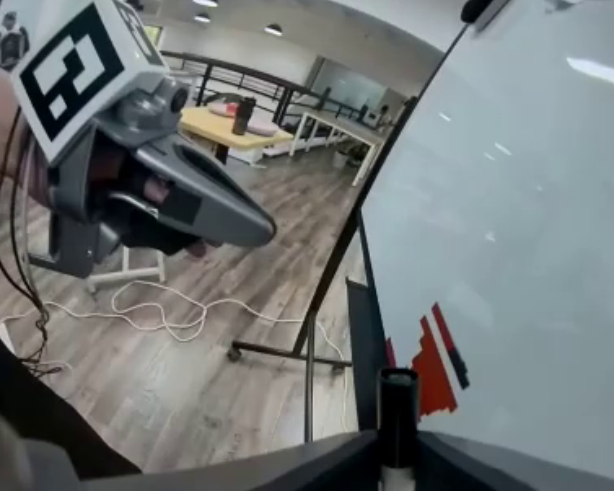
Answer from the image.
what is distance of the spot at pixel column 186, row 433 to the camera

Roughly 754 millimetres

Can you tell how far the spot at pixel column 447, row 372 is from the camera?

Roughly 161 millimetres

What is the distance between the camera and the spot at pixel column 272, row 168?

Roughly 3258 millimetres

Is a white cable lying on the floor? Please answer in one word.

Yes

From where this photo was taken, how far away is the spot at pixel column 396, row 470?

Roughly 73 millimetres

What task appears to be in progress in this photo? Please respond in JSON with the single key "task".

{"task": "working at a whiteboard with hand-held grippers"}

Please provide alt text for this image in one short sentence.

A gripper with a black-and-white square marker is held beside a whiteboard in a room with a wood-look floor.

